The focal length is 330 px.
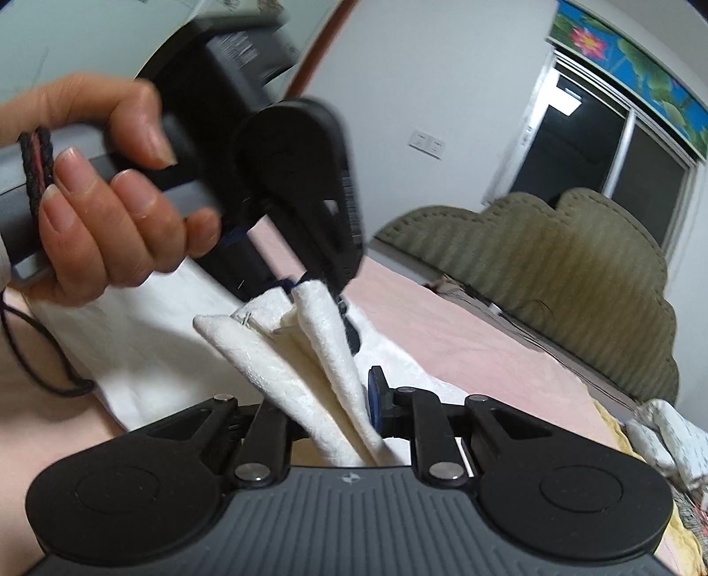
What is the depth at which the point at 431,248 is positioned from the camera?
5.043ft

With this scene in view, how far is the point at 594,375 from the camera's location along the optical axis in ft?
4.43

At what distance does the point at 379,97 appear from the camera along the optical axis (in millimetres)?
1516

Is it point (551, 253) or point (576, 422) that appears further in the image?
point (551, 253)

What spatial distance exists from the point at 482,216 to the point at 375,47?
3.702 ft

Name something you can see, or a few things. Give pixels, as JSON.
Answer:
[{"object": "dark window", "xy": [611, 146]}]

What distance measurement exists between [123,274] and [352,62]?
75.34 inches

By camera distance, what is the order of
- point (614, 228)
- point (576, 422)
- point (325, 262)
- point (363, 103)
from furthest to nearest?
point (363, 103) → point (614, 228) → point (576, 422) → point (325, 262)

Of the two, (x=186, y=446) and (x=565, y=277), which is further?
(x=565, y=277)

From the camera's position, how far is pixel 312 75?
1.54 m

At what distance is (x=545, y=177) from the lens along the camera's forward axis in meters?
1.40

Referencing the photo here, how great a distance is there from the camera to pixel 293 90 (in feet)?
5.07

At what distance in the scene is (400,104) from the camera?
1.50 meters

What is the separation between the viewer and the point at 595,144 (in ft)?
4.19

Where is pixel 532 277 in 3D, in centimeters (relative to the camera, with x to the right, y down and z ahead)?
(86.9, -10.0, 141.9)

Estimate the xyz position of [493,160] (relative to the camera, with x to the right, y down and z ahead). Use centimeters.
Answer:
(70.2, -69.0, 143.4)

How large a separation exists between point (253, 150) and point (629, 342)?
1.94 metres

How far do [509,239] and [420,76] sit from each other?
98.2 centimetres
